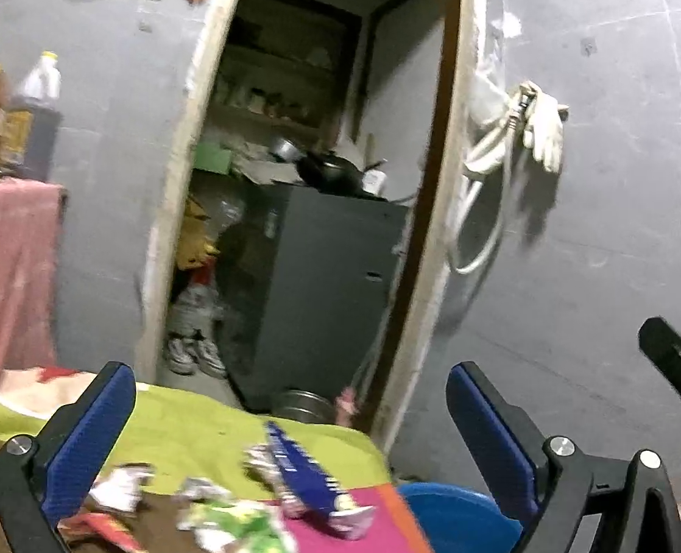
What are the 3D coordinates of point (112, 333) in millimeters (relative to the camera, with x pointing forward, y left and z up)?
(705, 496, -132)

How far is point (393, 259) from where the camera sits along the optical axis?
1.417 m

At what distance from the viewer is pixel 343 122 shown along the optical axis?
6.656 feet

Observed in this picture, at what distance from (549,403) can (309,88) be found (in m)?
1.994

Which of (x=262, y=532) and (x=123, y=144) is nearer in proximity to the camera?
(x=262, y=532)

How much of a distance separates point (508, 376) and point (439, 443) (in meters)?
0.325

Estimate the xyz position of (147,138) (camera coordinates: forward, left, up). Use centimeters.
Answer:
(65.3, 38.8, 28.3)

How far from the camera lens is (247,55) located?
5.940ft

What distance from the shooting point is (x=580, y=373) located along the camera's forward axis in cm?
68.6

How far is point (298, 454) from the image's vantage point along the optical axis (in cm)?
34.1

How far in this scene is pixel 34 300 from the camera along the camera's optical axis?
459 mm

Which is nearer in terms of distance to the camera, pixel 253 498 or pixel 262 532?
pixel 262 532

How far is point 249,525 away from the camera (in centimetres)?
24.9

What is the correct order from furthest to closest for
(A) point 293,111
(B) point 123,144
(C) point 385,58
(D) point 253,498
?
(A) point 293,111 > (C) point 385,58 > (B) point 123,144 > (D) point 253,498

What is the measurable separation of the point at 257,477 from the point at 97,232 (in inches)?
23.45

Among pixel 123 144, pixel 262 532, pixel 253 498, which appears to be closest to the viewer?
pixel 262 532

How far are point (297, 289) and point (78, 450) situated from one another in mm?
1197

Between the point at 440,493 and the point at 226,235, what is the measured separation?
1503 mm

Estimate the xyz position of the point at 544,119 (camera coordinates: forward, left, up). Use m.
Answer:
(0.753, -0.511, 0.367)

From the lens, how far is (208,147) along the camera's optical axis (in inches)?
68.88

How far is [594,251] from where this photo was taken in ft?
2.293

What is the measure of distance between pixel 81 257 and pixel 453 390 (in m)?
0.781

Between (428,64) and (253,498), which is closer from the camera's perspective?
(253,498)
